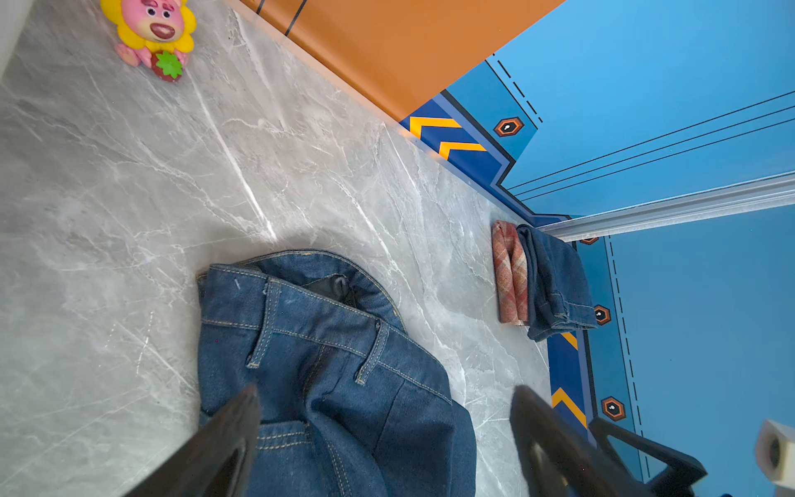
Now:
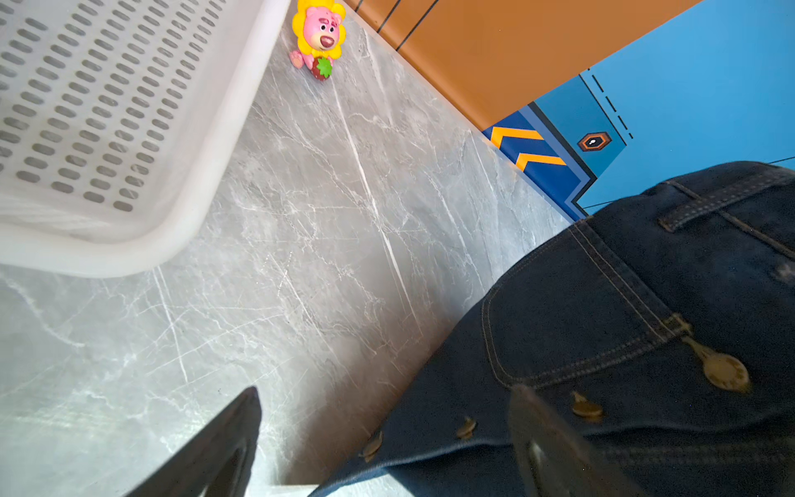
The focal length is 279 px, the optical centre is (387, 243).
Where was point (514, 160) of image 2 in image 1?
[437, 149]
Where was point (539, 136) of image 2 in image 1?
[457, 124]
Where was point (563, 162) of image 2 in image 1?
[483, 148]
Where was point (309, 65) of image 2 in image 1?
[147, 62]
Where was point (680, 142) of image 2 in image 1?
[583, 124]
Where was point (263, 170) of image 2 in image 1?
[90, 212]
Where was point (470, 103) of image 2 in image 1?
[381, 93]
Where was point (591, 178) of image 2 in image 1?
[511, 161]
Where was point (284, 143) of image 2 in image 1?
[123, 171]
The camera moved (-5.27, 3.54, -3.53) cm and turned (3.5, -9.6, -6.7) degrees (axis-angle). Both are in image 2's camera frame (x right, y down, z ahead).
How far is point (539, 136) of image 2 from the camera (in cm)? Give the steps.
Match in image 1: (457, 124)
Lens distortion: small, but non-square pixels can throw off triangulation
Depth by eye ≈ 49.3 cm
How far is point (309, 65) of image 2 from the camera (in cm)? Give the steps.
Match in image 1: (147, 62)
Lens distortion: small, but non-square pixels can throw off triangulation
Depth by eye ≈ 28.8 cm
